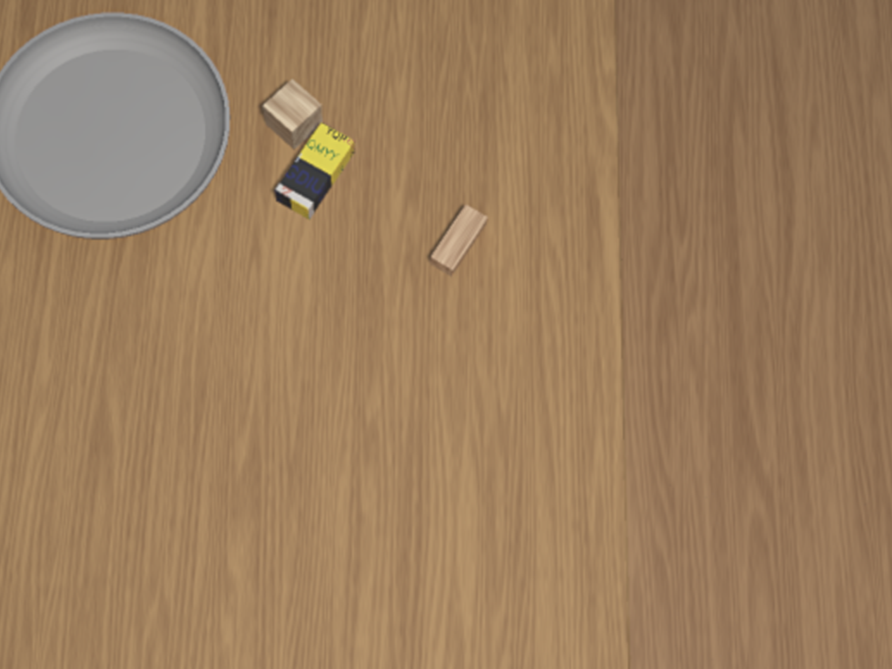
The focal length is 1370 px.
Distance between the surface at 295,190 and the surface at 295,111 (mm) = 63 mm
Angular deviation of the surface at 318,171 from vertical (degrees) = 89 degrees
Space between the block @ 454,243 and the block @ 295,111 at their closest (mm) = 134 mm
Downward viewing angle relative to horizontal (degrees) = 72 degrees
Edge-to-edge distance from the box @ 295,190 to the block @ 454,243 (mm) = 98 mm
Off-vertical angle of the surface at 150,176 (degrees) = 90 degrees
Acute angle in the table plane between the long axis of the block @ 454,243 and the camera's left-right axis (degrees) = 58 degrees
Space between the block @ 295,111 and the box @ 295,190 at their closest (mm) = 6 mm
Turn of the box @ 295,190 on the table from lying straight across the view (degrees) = 60 degrees
